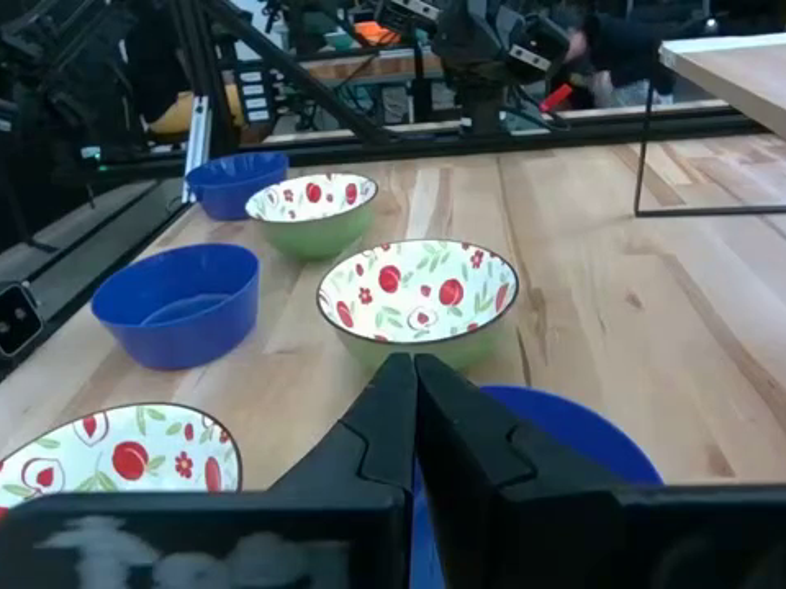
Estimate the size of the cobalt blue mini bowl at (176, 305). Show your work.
Real span ≈ 10.0 cm
Opposite edges: (111, 331), (257, 283)
Apparent span = √((257 - 111)² + (331 - 283)²) = 154 px
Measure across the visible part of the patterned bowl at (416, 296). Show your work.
Real span ≈ 11.6 cm
Opposite edges: (318, 301), (511, 305)
Apparent span = √((511 - 318)² + (305 - 301)²) = 193 px
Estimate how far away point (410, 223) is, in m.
0.535
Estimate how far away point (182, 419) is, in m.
0.248
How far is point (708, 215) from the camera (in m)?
0.475
